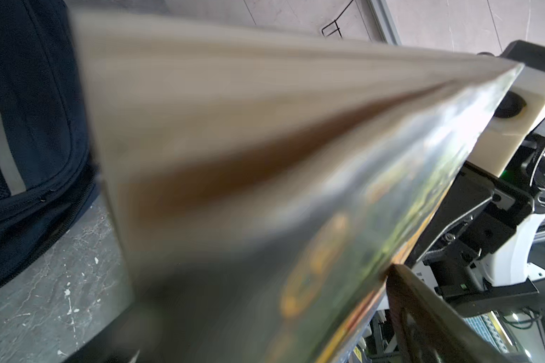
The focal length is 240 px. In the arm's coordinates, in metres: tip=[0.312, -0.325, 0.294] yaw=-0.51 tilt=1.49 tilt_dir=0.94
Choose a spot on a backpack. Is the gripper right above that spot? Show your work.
Backpack: pixel (22, 186)
Going straight down, the gripper lands: below the picture
Gap right in the picture ≈ -0.086 m
Gap up in the picture ≈ 0.092 m
Picture right, in the arm's axes = (cos(yaw), sin(yaw)) = (cos(-0.51), sin(-0.51)) = (0.873, -0.488)
Picture up, in the arm's axes = (-sin(yaw), cos(yaw)) = (0.488, 0.873)
Move = gap right × picture right + gap up × picture up = -0.086 × (0.873, -0.488) + 0.092 × (0.488, 0.873) = (-0.030, 0.122) m
New position = tip + move = (0.312, -0.325) + (-0.030, 0.122) = (0.282, -0.203) m
Length of the move = √((-0.030)² + 0.122²) = 0.126 m
Lined up (within 0.02 m)? 0.126 ≥ 0.02, so no
